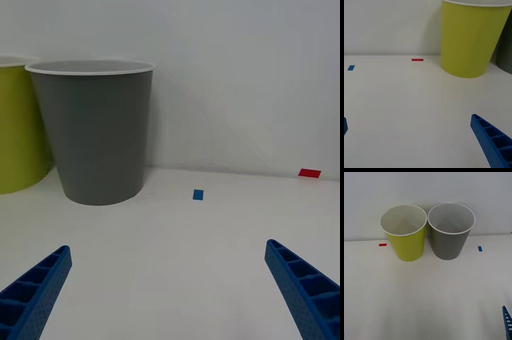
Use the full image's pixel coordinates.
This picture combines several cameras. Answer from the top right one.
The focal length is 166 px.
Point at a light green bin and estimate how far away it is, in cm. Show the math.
Position in the image: (471, 39)
Edge pixels: (442, 34), (499, 37)
Apparent size = sqrt((499 - 442)**2 + (37 - 34)**2) = 57 px
Real size ~ 16.6 cm
Depth = focal length * real size / apparent size = 166 * 16.6 / 57 = 48.3 cm
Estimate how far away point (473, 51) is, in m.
0.480
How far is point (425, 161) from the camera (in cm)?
30.4
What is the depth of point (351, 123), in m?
0.378
